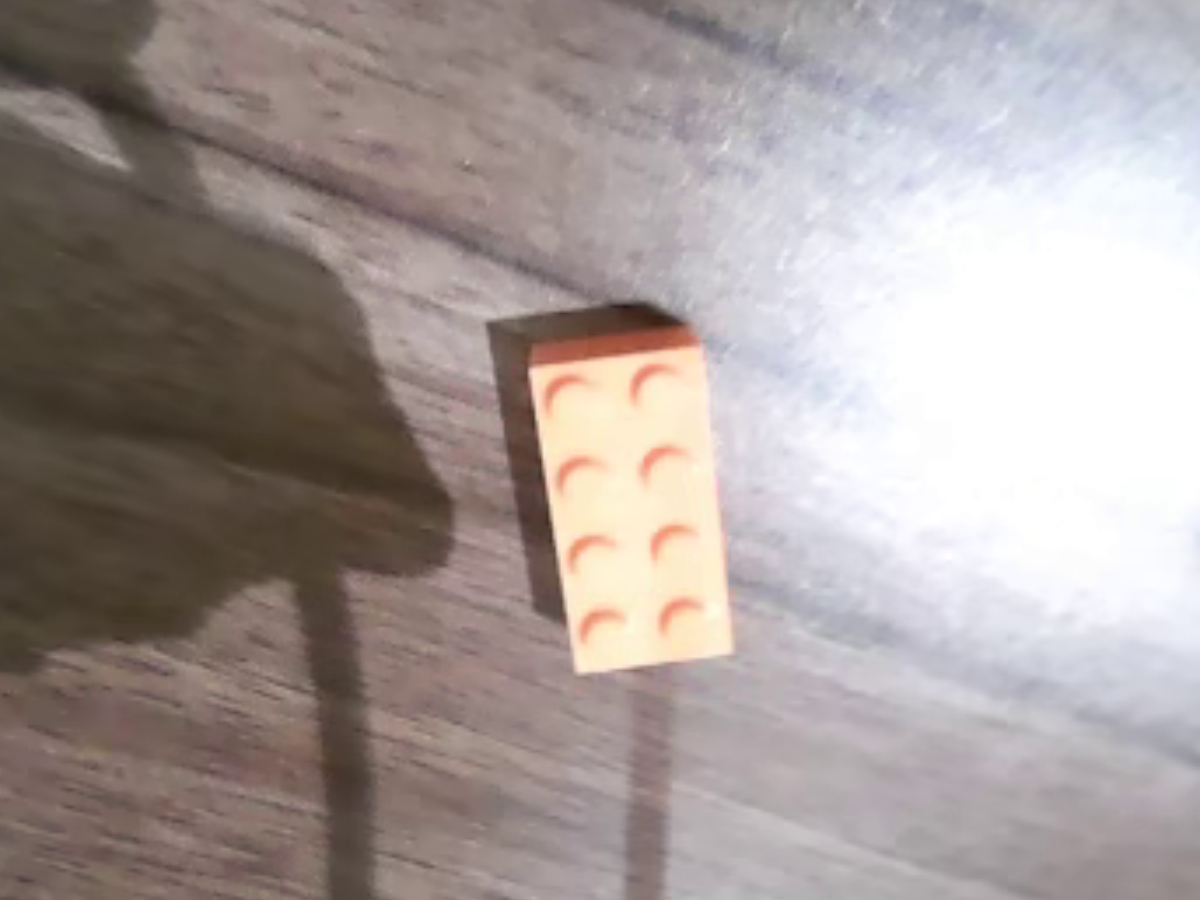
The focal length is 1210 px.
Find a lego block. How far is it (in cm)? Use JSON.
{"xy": [631, 495], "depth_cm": 12.4}
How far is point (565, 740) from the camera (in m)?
0.147
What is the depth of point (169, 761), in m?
0.148
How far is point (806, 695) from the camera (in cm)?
14.3
